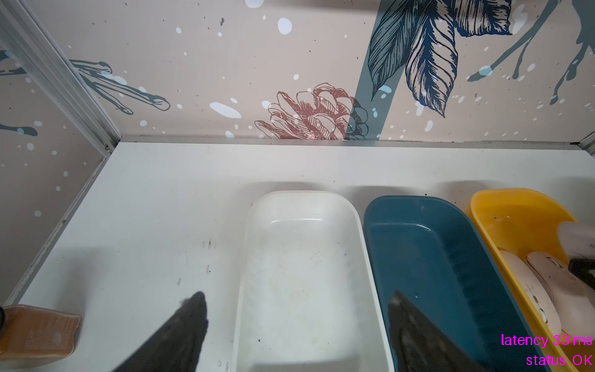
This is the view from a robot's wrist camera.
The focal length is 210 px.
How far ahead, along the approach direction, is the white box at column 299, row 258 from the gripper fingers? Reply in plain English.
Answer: The remaining forward travel before the fingers are even with the white box at column 299, row 258 is 18.1 cm.
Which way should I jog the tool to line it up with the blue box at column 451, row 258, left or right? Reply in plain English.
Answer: The blue box at column 451, row 258 lies to the gripper's right.
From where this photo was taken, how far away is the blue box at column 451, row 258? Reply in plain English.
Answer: The estimated depth of the blue box at column 451, row 258 from the camera is 33.5 cm.
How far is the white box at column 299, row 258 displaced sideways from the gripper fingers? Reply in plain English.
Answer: Compared with the fingertips, the white box at column 299, row 258 sits off to the side by 0.6 cm right.
